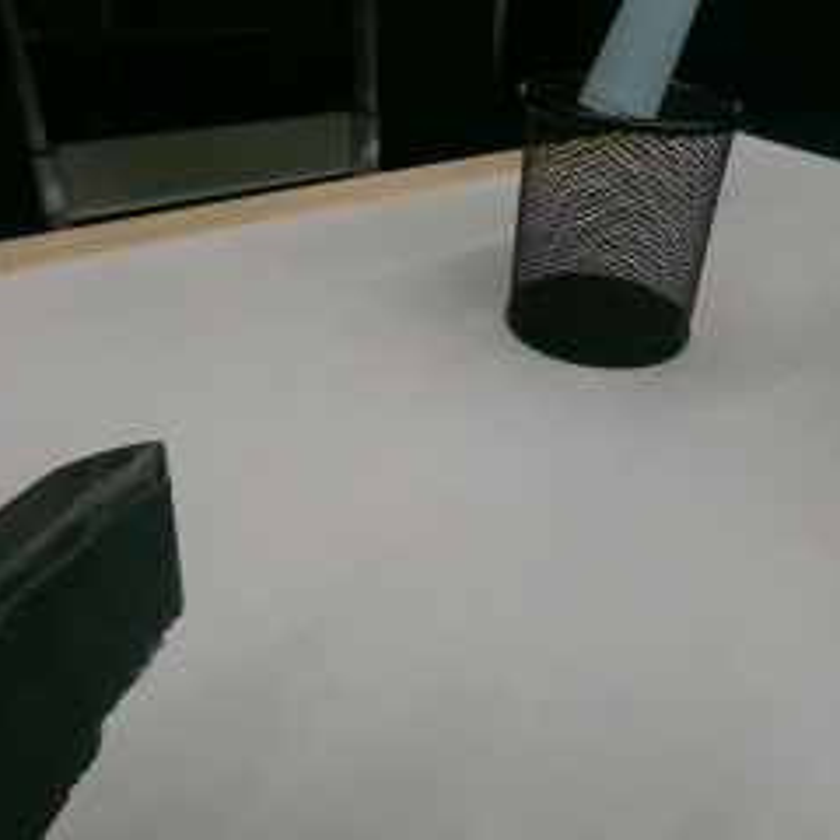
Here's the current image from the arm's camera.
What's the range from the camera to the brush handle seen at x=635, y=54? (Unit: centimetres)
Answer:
approximately 27.5 centimetres
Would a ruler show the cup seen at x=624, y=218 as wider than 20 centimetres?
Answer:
no
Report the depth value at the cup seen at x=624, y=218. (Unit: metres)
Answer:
approximately 0.282 metres
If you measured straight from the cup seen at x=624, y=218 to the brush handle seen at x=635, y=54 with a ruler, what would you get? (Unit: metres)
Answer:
approximately 0.059 metres
